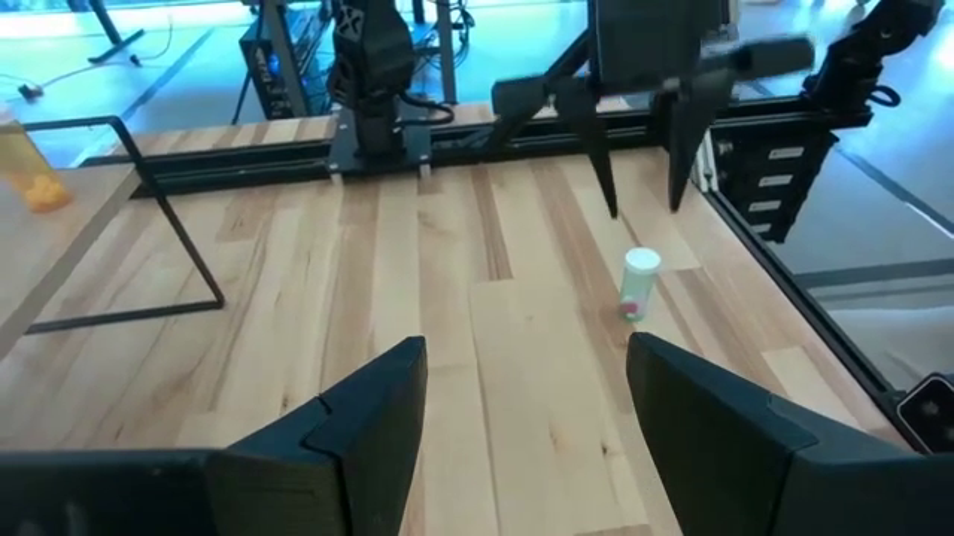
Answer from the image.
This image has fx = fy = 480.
Which side of the orange bottle at x=27, y=171 do I nudge, right or left, so it ends up closer to the middle of the image? -> Left
Packing a shelf left to right in the order shown in the photo, does the white cap at x=644, y=261 go in before or after the orange bottle at x=27, y=171? -> After
If someone viewed this photo upside down, would the white cap at x=644, y=261 look higher than the orange bottle at x=27, y=171 to them? -> Yes
If the gripper's shell got scuffed by the white cap at x=644, y=261, which side, left or right in the camera's view, would the scuff most likely be on? -> Right
If this photo were flipped upside down, would the white cap at x=644, y=261 appear below the orange bottle at x=27, y=171? -> No
